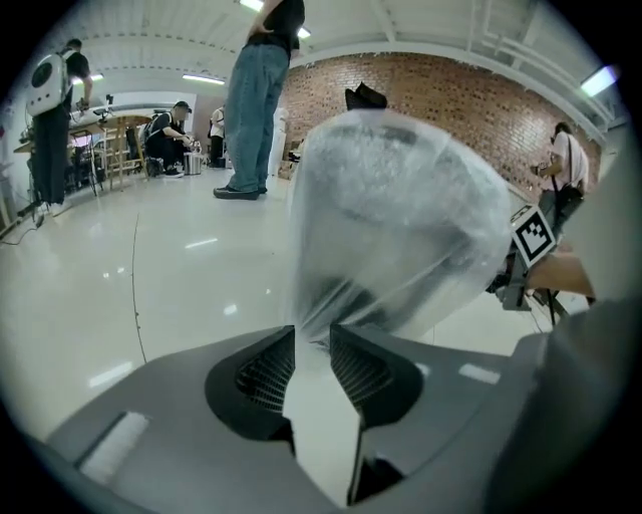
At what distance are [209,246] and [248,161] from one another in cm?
62.4

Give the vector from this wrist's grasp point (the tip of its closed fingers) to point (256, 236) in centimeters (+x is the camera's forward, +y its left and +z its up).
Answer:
(38.6, 21.4, 11.8)

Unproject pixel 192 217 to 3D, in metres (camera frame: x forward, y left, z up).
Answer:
(0.531, 0.531, 0.162)

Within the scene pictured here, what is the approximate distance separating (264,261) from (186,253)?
225 millimetres

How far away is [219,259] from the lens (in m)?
0.353

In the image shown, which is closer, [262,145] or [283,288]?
[283,288]

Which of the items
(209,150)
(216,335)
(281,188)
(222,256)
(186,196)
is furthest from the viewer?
(209,150)

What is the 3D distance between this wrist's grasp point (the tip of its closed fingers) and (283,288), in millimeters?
225

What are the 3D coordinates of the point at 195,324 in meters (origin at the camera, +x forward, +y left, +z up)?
(0.198, 0.200, -0.115)

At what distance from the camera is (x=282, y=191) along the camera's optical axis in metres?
1.343

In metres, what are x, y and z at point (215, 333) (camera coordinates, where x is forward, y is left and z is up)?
(0.198, 0.160, -0.125)

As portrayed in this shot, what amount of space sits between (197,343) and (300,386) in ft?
0.537

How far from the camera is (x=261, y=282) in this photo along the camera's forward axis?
320 mm

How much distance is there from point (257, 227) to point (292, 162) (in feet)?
7.119

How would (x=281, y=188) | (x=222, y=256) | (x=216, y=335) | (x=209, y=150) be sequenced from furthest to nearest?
(x=209, y=150)
(x=281, y=188)
(x=222, y=256)
(x=216, y=335)

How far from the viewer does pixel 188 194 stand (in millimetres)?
827

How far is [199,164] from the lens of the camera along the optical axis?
1.650 metres

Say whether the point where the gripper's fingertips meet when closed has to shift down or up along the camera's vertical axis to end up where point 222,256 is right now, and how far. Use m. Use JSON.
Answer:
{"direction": "up", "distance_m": 0.050}

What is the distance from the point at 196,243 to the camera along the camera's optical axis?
387 mm

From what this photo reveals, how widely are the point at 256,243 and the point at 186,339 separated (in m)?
0.333

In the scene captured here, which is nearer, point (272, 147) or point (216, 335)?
point (216, 335)

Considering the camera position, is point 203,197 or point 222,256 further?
point 203,197

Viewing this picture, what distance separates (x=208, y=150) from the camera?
11.361 feet

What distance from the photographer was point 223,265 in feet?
1.109

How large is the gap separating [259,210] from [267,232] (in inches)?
10.72

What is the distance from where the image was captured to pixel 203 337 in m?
0.185
